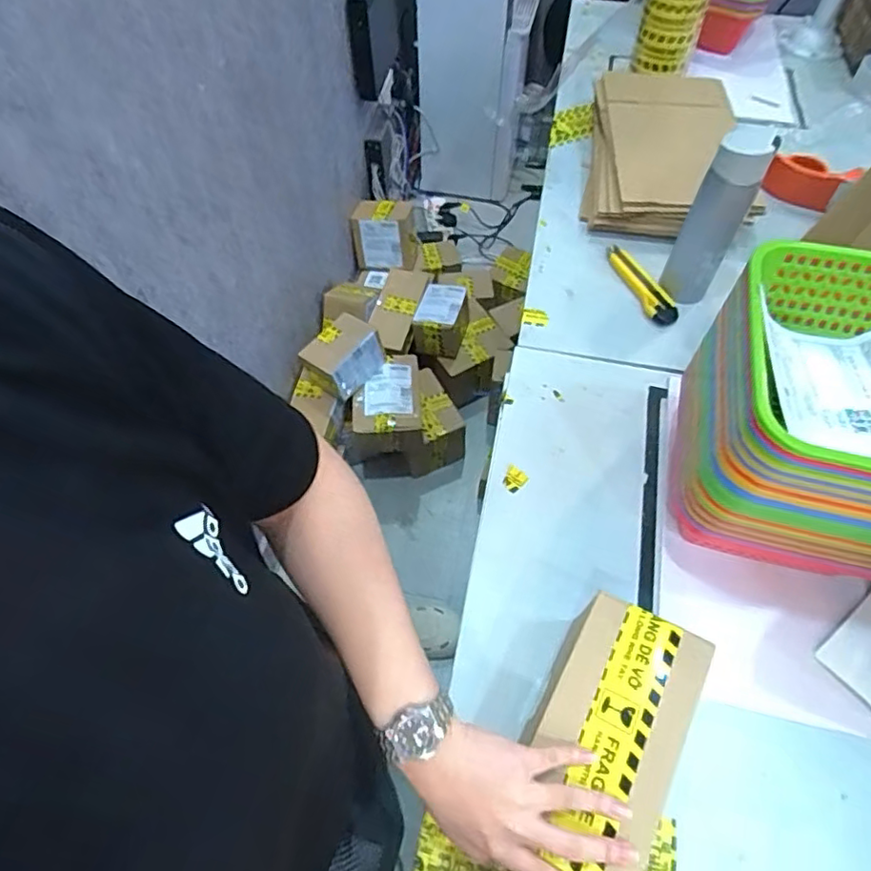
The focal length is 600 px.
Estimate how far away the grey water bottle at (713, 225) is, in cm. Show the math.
Edge pixels: (760, 125), (676, 304)
True size across the view: about 24.7 cm
Size in pixels = sqrt((760 - 676)^2 + (304 - 125)^2) = 198 px
Depth = focal length * true size / size in pixels = 600 * 24.7 / 198 = 74.8 cm
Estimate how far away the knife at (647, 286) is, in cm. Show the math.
Edge pixels: (609, 247), (672, 325)
True size across the view: about 14.2 cm
Size in pixels = sqrt((672 - 609)^2 + (325 - 247)^2) = 100 px
Depth = focal length * true size / size in pixels = 600 * 14.2 / 100 = 85.2 cm
